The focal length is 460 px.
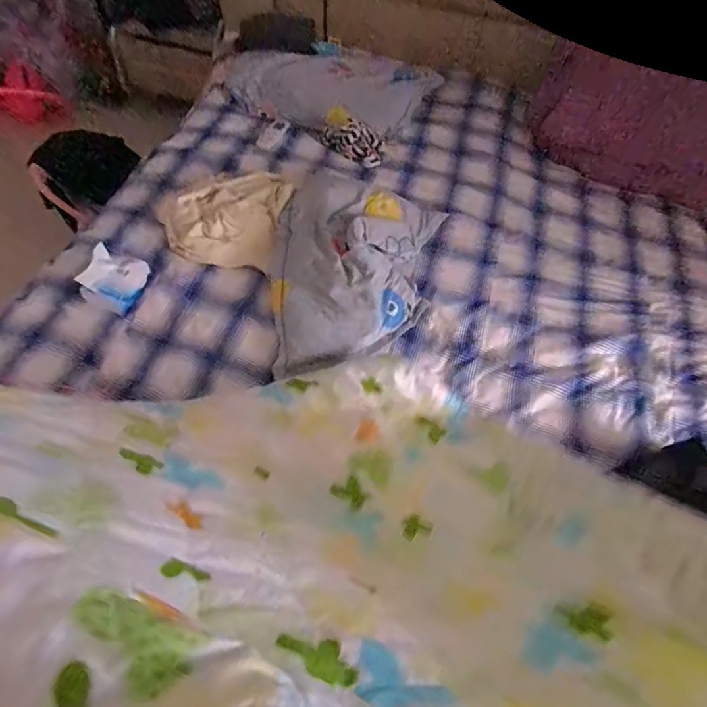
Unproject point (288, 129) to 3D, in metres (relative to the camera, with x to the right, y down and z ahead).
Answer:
(-0.211, -0.722, 1.474)

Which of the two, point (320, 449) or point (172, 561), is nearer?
point (172, 561)

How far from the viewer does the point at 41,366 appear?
0.939m

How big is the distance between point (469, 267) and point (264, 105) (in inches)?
35.30

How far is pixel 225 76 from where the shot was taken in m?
1.571

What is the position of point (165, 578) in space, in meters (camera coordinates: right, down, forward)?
(-0.166, 0.199, 0.405)

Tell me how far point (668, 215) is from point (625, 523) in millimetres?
1237

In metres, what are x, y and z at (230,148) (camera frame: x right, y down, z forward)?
(-0.369, -0.616, 1.375)

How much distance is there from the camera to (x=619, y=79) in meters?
1.400

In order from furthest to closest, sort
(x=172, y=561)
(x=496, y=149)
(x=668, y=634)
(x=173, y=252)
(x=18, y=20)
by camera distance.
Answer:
1. (x=18, y=20)
2. (x=496, y=149)
3. (x=173, y=252)
4. (x=668, y=634)
5. (x=172, y=561)

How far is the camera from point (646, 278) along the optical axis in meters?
1.226

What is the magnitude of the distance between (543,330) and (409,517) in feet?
2.105

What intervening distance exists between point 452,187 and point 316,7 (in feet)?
3.135

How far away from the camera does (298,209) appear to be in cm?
117.3

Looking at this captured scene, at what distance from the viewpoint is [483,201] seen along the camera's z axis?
1391mm

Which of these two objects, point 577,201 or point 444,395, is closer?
point 444,395

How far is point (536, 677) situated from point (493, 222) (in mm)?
1153

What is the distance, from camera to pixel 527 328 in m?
1.115

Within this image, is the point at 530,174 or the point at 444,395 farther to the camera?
the point at 530,174

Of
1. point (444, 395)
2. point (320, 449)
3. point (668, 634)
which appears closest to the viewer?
point (668, 634)

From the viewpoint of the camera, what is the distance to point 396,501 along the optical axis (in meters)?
0.722

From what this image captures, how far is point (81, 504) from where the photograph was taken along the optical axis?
1.435 feet

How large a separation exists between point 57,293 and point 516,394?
102.7cm
